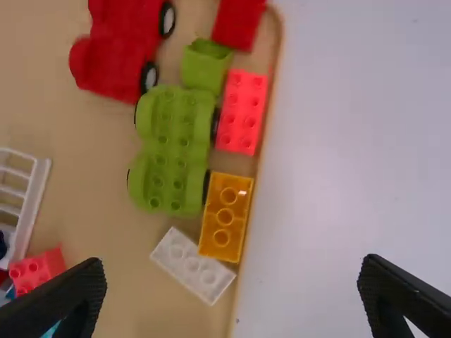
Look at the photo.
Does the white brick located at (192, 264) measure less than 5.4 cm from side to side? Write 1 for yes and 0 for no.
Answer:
1
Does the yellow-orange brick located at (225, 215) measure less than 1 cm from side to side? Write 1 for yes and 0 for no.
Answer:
0
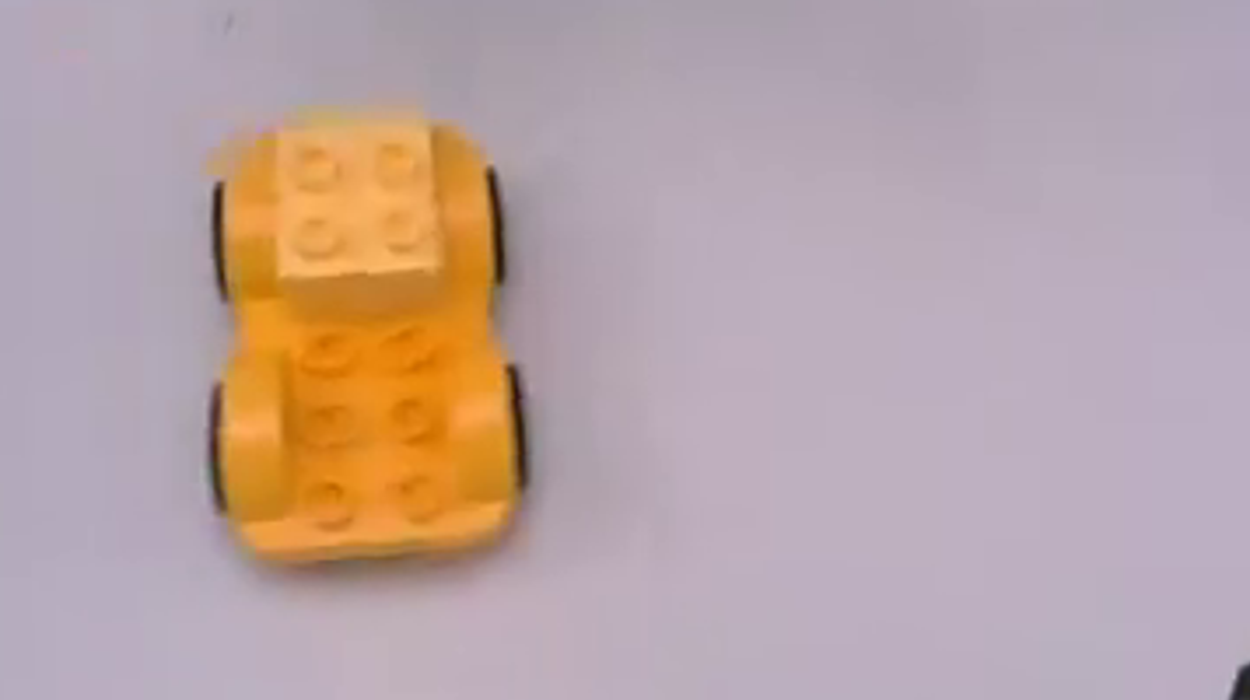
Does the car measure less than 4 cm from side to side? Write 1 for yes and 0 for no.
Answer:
0
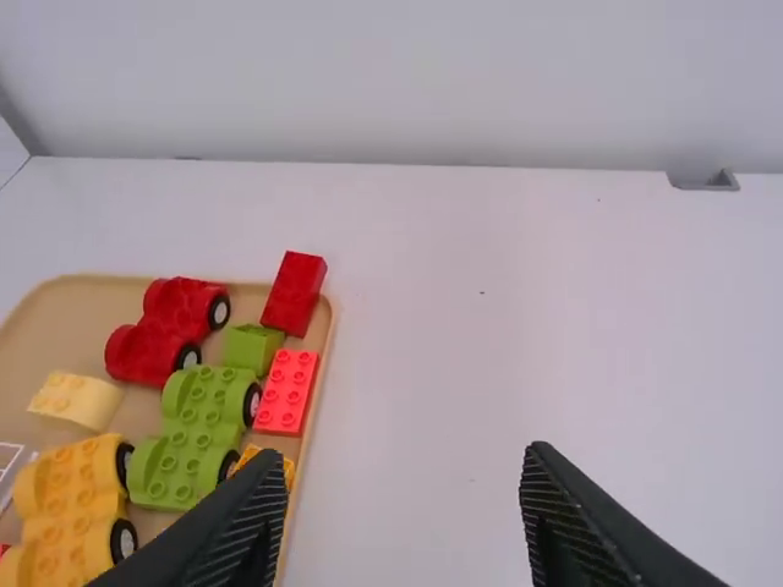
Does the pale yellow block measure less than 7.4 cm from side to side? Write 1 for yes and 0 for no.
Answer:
1
